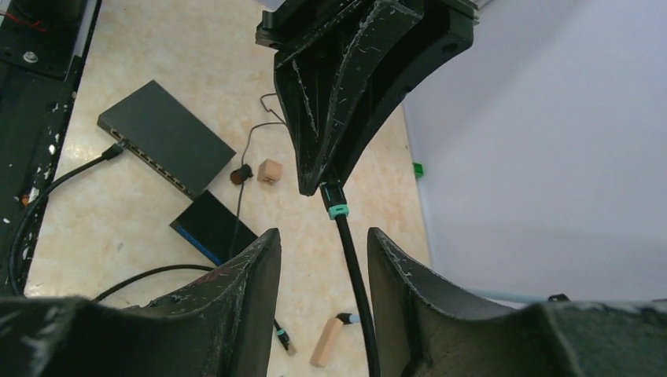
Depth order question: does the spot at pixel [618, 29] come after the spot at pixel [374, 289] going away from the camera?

yep

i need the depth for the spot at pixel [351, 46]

roughly 5.8 inches

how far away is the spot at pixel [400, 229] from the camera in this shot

roughly 30.1 inches

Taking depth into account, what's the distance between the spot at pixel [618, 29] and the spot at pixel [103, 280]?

roughly 35.7 inches

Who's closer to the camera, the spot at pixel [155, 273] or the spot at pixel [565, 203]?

the spot at pixel [155, 273]

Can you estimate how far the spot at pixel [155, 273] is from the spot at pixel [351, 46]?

roughly 15.9 inches

